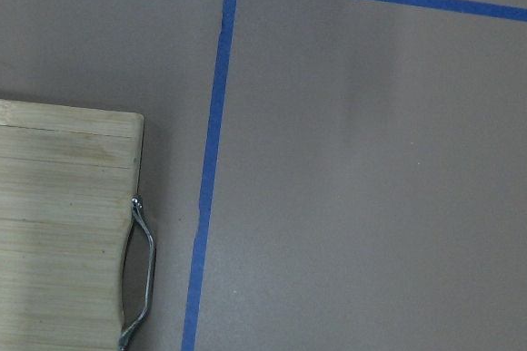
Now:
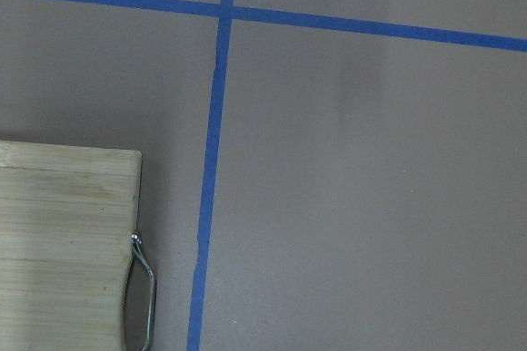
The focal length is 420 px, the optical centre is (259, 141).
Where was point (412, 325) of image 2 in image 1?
[416, 301]
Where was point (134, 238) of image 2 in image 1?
[135, 201]
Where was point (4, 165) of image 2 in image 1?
[4, 124]
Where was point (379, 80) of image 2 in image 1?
[389, 49]
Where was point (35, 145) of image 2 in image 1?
[36, 104]
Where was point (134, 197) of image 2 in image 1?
[136, 160]
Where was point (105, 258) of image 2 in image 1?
[105, 221]
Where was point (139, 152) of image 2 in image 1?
[141, 115]
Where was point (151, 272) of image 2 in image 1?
[151, 237]
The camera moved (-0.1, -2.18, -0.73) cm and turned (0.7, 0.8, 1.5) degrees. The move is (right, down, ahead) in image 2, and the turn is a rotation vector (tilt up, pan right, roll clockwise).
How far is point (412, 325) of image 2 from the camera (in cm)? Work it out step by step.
Same point in image 1: (416, 301)
Lens distortion: small
With the camera's turn undone = (416, 301) rotated by (-0.7, -0.8, -1.5) degrees = (414, 302)
Shift in y = 302 - 325 = -23 px
Pixels from centre = 302 - 141 = 161 px
Depth = (focal length * move down - pixels from centre * move ahead) / shift = (420 * (-2.18) - 161 * (-0.73)) / (-23) = (-915.6 - (-117.53)) / (-23) = -798.07 / (-23) = 34.7 cm
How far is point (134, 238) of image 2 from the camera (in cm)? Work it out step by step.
Same point in image 1: (135, 201)
Lens distortion: small
With the camera's turn undone = (135, 201) rotated by (-0.7, -0.8, -1.5) degrees = (130, 210)
Shift in y = 210 - 238 = -28 px
Pixels from centre = 210 - 141 = 69 px
Depth = (focal length * move down - pixels from centre * move ahead) / shift = (420 * (-2.18) - 69 * (-0.73)) / (-28) = (-915.6 - (-50.37)) / (-28) = -865.23 / (-28) = 30.9 cm
